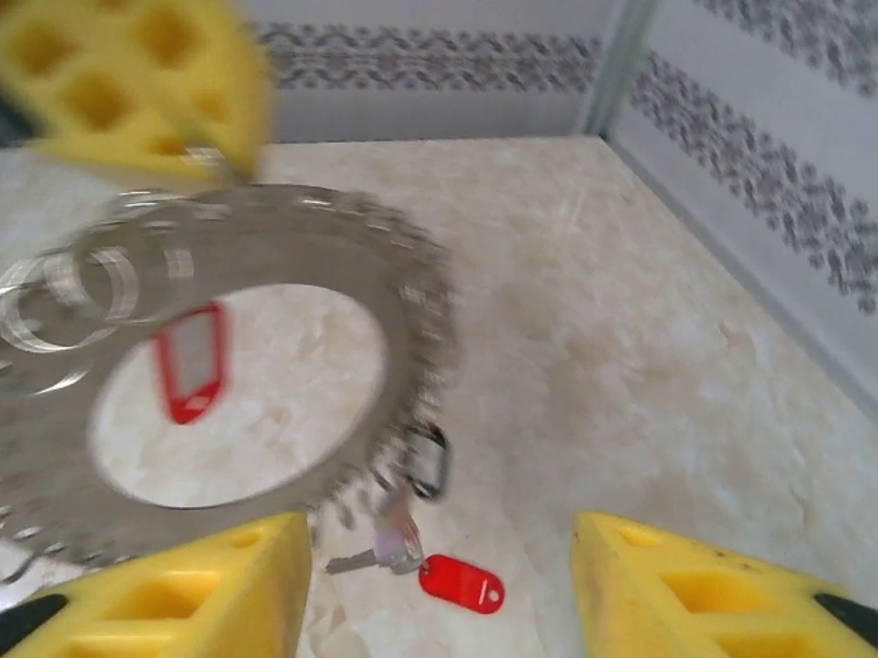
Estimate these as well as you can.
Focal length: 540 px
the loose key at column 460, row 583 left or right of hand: right
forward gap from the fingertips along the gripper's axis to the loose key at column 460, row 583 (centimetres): 13.8
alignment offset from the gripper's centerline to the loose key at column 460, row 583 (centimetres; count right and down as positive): [1.1, 18.0]
